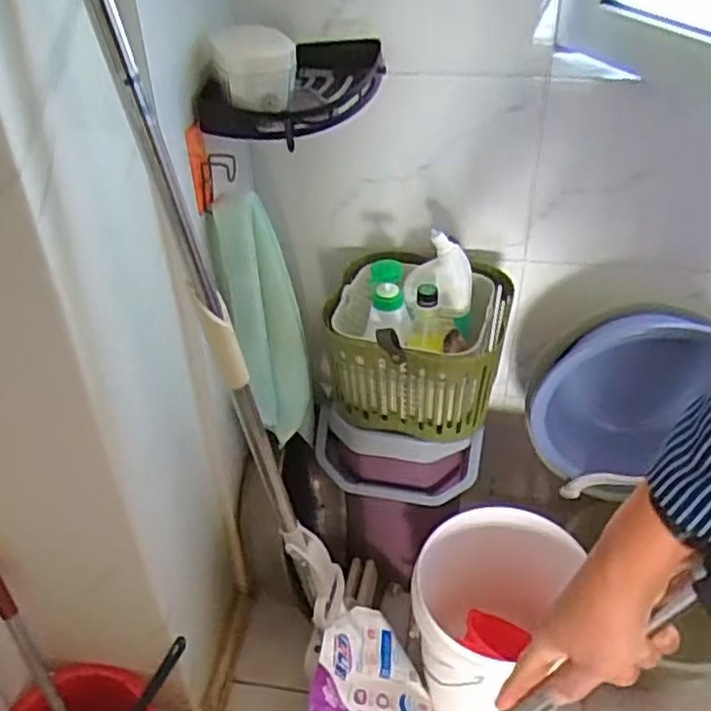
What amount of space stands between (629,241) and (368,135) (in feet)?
1.458

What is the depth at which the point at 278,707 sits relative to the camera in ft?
4.166

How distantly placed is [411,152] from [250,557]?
712 millimetres

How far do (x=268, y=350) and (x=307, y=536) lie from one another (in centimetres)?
27.7

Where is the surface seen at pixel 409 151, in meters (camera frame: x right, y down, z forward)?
(0.083, -0.314, 1.114)

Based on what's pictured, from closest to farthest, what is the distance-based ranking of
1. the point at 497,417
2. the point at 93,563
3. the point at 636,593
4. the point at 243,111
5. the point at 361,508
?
the point at 636,593 → the point at 243,111 → the point at 93,563 → the point at 361,508 → the point at 497,417

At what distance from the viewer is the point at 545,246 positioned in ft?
3.929

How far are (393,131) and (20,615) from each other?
0.875m

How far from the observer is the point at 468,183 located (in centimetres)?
118.7

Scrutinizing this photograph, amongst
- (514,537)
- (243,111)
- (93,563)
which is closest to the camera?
(243,111)

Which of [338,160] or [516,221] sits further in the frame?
[516,221]

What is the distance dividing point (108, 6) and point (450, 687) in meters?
0.947

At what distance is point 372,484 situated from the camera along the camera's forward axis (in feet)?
3.918

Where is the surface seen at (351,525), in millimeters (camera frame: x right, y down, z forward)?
(-8, 313, 1329)

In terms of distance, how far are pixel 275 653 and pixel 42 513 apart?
0.528 metres

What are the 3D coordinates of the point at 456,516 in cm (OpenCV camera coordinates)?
(16.1, 25.7, 115.2)

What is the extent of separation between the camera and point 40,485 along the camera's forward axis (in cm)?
93.3

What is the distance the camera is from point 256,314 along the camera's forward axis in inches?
41.00

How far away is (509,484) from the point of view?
5.032 feet

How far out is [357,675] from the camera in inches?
44.10

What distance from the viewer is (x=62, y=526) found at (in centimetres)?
97.5

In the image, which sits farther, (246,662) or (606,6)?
(246,662)

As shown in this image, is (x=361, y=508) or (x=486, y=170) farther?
(x=361, y=508)
